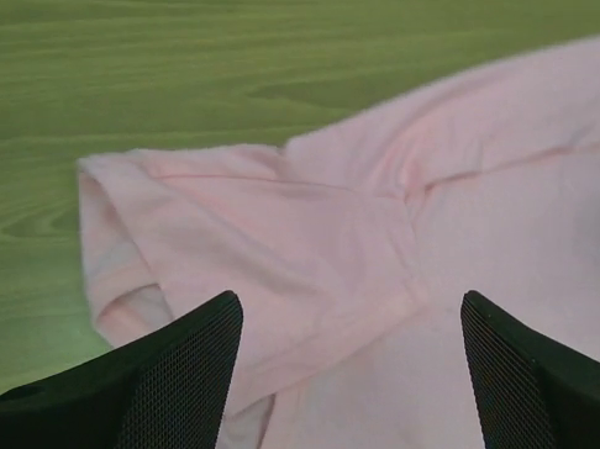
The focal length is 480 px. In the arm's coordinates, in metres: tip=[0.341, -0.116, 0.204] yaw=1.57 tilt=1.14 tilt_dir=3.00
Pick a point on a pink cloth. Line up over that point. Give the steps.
Pink cloth: at (567, 181)
Spot straight below the gripper: (278, 330)
Offset right in the picture: about 0.242 m
Offset up in the picture: about 0.130 m
Picture right, in the arm's axes = (cos(yaw), sin(yaw)) = (cos(1.57), sin(1.57)) = (0.001, 1.000)
Picture up, in the arm's axes = (-sin(yaw), cos(yaw)) = (-1.000, 0.001)
Move = offset right * picture right + offset up * picture up = 0.242 * (0.001, 1.000) + 0.130 * (-1.000, 0.001) = (-0.130, 0.242) m
New position = tip + move = (0.341, -0.116) + (-0.130, 0.242) = (0.211, 0.126) m
Length of the move = sqrt((-0.130)^2 + 0.242^2) = 0.275 m
Lined up already (within 0.02 m)? 0.275 >= 0.02, so no
